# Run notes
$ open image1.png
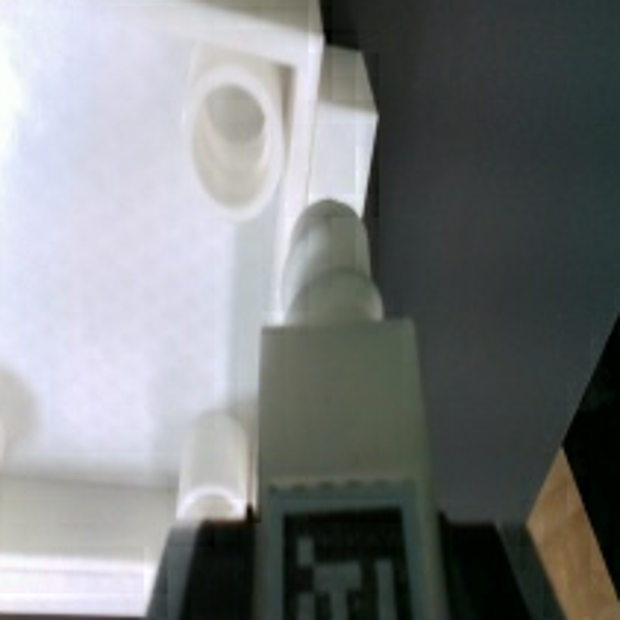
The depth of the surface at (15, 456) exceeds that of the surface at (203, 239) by 0.032 m.
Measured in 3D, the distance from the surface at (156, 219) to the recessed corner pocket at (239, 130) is 0.042 m.
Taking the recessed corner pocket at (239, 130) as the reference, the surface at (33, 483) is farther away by 0.058 m.
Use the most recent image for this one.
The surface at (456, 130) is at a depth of 0.191 m.
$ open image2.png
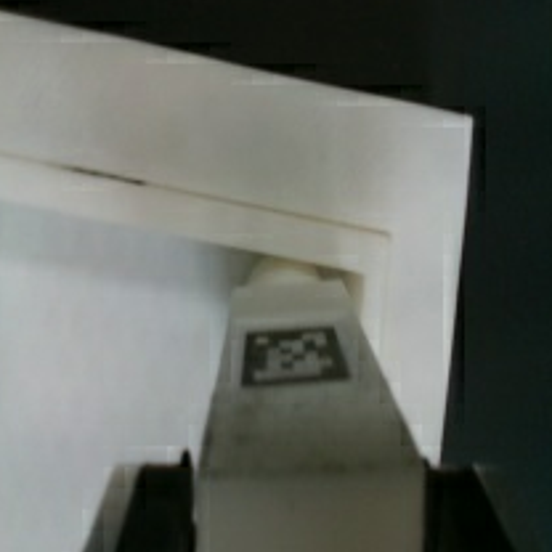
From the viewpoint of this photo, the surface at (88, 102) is 0.109 m away.
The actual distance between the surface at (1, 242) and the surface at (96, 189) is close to 0.052 m.
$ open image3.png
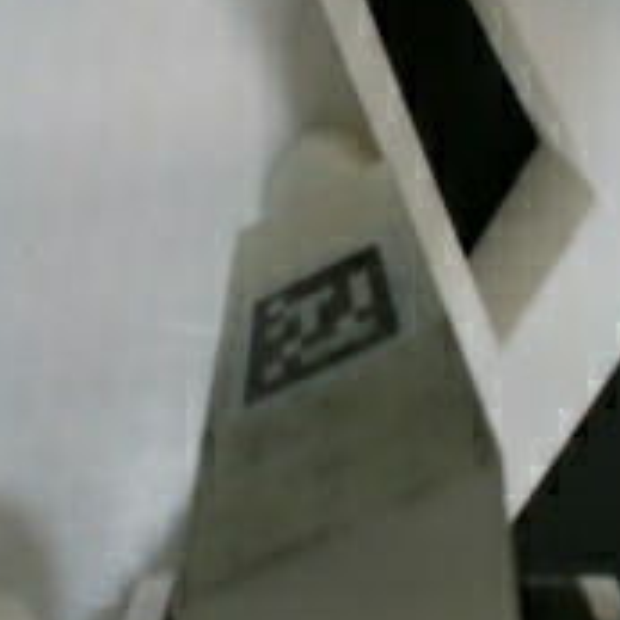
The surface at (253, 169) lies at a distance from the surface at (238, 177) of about 0.003 m.
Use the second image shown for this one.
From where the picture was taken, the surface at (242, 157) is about 0.112 m away.
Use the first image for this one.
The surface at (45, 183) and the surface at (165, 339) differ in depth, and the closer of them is the surface at (45, 183).
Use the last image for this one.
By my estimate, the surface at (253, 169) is 0.132 m from the camera.
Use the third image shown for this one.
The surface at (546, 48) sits 0.101 m from the camera.
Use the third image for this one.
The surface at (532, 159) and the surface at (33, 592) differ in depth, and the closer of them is the surface at (532, 159).
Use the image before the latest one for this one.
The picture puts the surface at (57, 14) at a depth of 0.133 m.
